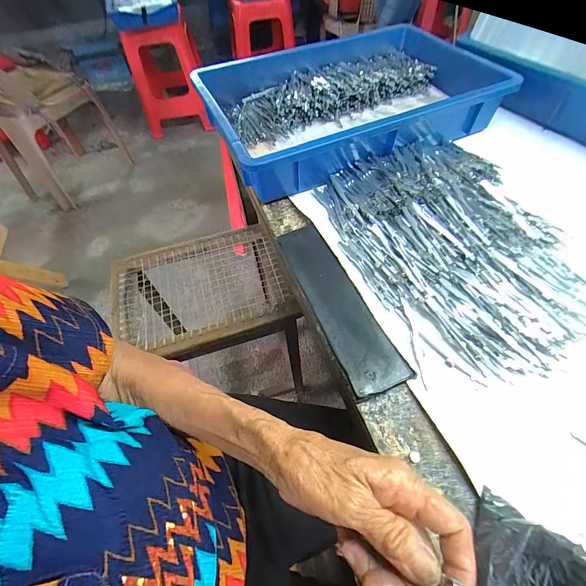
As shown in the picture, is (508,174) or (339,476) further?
(508,174)

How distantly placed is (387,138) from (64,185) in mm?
1754

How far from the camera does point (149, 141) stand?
6.851ft

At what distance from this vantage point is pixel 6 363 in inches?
6.58

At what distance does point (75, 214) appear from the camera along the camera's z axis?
1.58 meters

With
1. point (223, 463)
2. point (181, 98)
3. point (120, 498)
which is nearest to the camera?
point (120, 498)

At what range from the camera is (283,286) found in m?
0.58

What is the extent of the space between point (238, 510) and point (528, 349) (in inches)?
12.18

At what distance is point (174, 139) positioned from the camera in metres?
2.18

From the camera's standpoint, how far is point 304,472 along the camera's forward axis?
0.18 metres

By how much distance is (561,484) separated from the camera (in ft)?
0.80

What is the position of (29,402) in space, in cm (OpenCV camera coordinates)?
(-15.8, 6.5, 18.8)

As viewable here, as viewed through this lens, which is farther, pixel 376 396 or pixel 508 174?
pixel 508 174

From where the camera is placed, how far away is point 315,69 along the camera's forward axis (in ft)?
1.88

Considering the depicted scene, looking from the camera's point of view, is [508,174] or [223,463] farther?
[508,174]

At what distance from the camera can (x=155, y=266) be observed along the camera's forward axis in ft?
2.10

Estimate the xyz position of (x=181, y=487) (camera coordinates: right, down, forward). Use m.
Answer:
(-0.085, 0.148, 0.239)

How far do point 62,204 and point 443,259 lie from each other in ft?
6.19

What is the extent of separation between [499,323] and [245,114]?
1.619 feet

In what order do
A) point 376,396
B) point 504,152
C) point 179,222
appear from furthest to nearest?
point 179,222, point 504,152, point 376,396

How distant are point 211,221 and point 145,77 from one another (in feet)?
4.34

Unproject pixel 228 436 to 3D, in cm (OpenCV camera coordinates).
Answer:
(-4.7, 10.5, 22.9)
